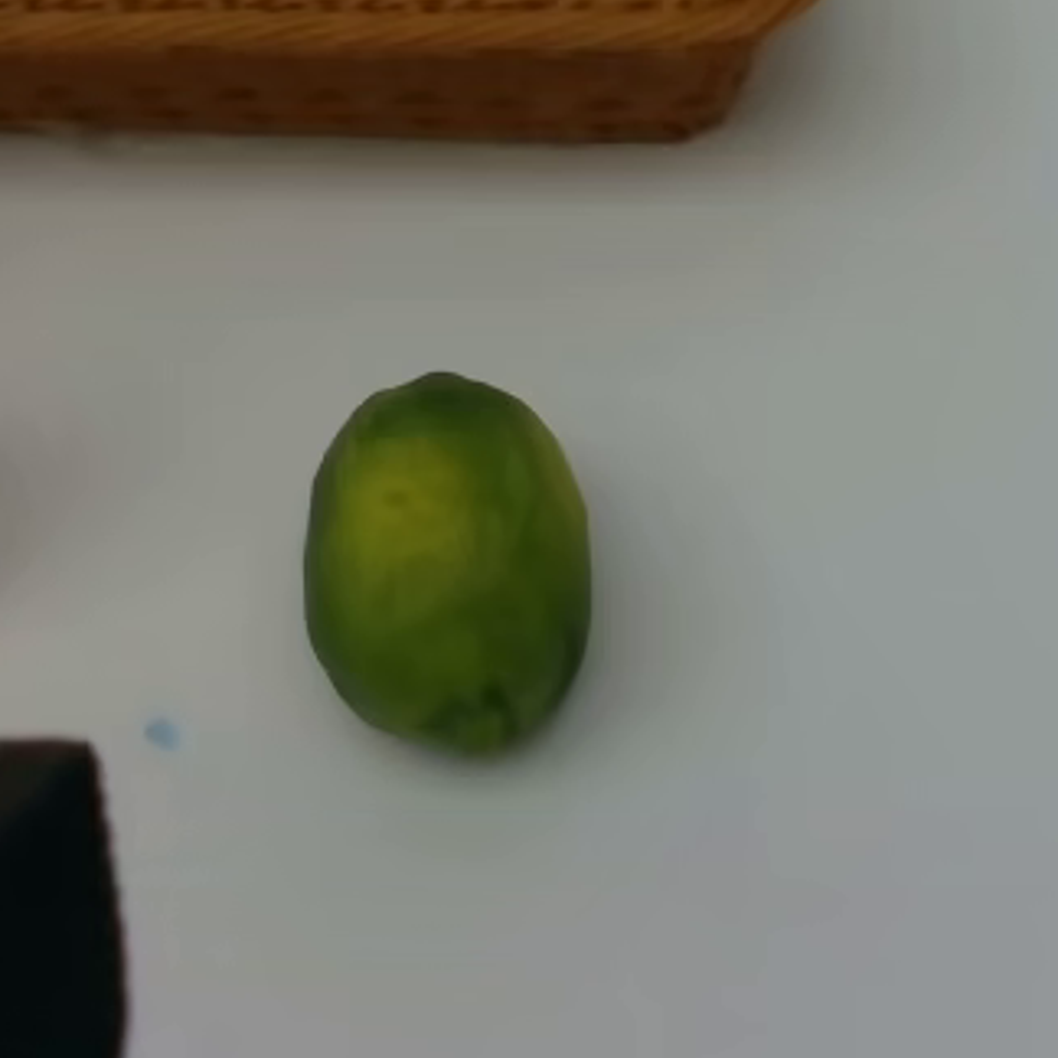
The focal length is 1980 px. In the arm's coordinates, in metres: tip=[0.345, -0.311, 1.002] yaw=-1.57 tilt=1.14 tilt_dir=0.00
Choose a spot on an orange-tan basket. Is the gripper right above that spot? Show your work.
Orange-tan basket: pixel (282, 63)
Going straight down, the gripper lands: below the image
Error right in the image ~ -0.115 m
Error up in the image ~ 0.339 m
Image right, in the arm's axes = (cos(yaw), sin(yaw)) = (cos(-1.57), sin(-1.57)) = (0.001, -1.000)
Image up, in the arm's axes = (-sin(yaw), cos(yaw)) = (1.000, 0.001)
Move = error right * image right + error up * image up = -0.115 * (0.001, -1.000) + 0.339 * (1.000, 0.001) = (0.339, 0.115) m
Target = tip + move = (0.345, -0.311) + (0.339, 0.115) = (0.684, -0.196) m
Distance to move = sqrt(0.339**2 + 0.115**2) = 0.358 m
Lined up (within 0.02 m)? 0.358 >= 0.02, so no
